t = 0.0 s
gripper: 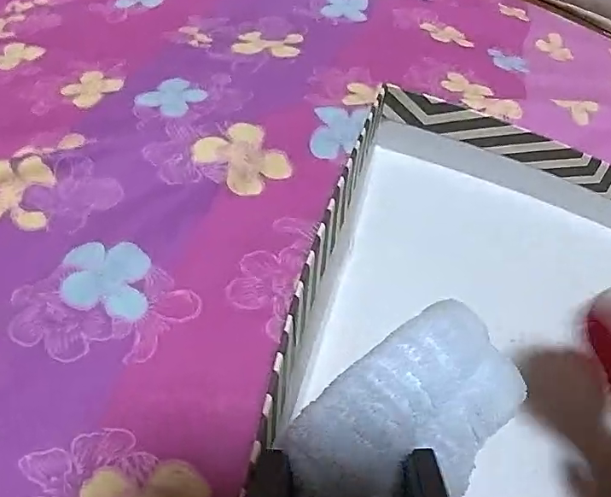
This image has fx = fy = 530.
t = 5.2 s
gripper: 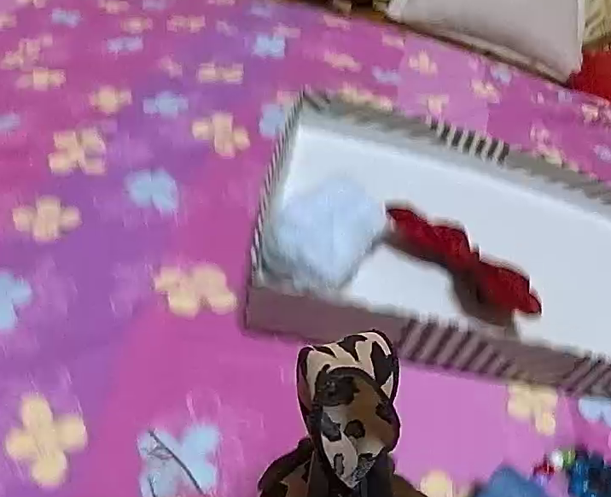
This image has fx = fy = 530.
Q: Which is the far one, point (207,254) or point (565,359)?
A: point (207,254)
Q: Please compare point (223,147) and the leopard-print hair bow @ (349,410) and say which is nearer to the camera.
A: the leopard-print hair bow @ (349,410)
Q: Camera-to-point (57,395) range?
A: 217 millimetres
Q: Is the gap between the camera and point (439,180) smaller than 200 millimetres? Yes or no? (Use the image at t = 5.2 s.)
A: no
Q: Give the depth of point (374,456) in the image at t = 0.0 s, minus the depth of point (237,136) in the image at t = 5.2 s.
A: -287 millimetres
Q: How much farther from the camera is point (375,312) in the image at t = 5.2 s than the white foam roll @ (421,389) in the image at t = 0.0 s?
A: 114 millimetres
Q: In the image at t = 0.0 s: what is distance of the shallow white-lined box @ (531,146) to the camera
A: 238 millimetres
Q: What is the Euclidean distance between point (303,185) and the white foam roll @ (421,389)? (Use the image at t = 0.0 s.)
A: 130 millimetres
